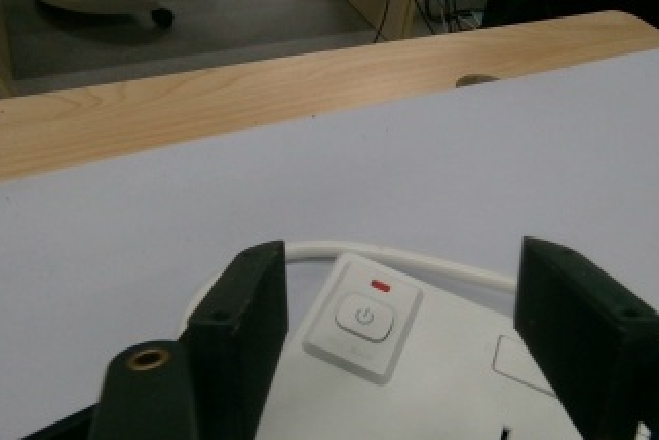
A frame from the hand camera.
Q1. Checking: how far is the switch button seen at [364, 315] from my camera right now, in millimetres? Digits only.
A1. 143

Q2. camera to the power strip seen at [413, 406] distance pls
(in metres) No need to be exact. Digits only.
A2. 0.13

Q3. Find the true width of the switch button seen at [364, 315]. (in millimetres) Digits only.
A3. 12

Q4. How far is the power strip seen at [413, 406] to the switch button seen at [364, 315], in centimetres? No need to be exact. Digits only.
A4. 3

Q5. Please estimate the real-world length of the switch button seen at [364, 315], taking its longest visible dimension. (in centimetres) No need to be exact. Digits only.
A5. 2

